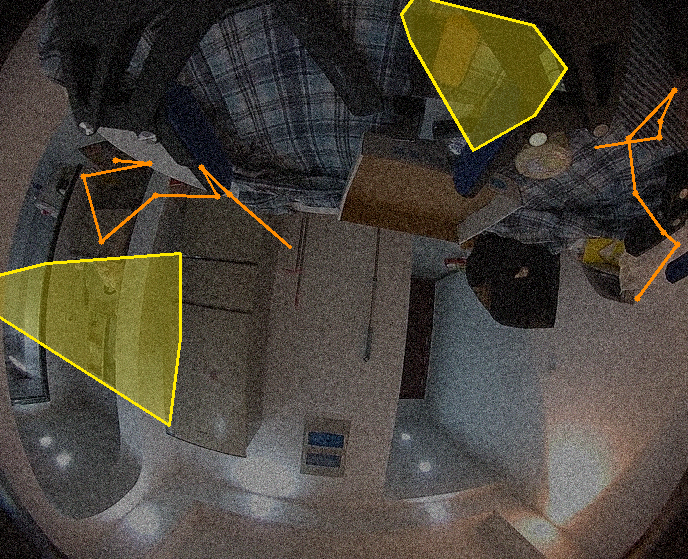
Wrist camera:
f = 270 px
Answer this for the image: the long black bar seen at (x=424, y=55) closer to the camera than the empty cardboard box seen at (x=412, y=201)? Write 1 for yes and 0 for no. 1
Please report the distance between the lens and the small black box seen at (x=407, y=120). 22 cm.
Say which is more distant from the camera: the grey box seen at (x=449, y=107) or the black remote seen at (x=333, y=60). The grey box.
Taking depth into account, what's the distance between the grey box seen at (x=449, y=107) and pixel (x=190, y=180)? 46 cm.
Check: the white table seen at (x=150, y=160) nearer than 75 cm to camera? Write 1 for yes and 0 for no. 1
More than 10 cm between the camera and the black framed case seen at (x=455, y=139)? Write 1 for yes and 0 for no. 1
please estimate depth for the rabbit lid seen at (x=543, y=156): 19 cm.
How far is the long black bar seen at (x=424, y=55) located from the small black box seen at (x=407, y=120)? 8 cm.
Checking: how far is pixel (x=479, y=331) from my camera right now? 291 cm.
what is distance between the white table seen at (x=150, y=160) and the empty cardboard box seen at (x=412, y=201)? 48 cm.
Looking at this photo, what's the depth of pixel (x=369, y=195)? 43 cm.
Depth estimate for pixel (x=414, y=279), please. 454 cm.
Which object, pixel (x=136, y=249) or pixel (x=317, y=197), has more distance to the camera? Pixel (x=136, y=249).
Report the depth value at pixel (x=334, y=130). 29 cm.
